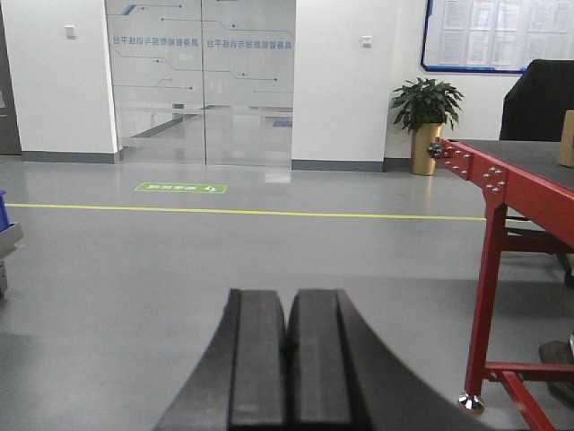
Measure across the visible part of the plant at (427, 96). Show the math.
True span ~ 42.1 cm
Opposite edges: (426, 122), (428, 79)
Span in the image = sqrt((428 - 426)**2 + (122 - 79)**2) = 43 px
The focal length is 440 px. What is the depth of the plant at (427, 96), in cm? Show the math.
Depth = focal length * true span / span in the image = 440 * 42.1 / 43 = 430.8 cm
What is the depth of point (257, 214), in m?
3.138
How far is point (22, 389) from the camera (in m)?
1.407
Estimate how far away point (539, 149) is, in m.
1.463
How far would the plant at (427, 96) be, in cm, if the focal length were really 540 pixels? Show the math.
Depth = focal length * true span / span in the image = 540 * 42.1 / 43 = 528.7 cm
